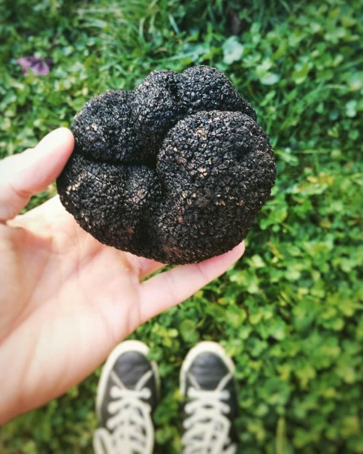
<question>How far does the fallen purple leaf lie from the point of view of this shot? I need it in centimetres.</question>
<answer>94.8 centimetres</answer>
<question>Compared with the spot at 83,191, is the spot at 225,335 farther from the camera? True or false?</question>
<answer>true</answer>
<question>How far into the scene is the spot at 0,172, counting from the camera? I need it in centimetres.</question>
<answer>63.5 centimetres</answer>
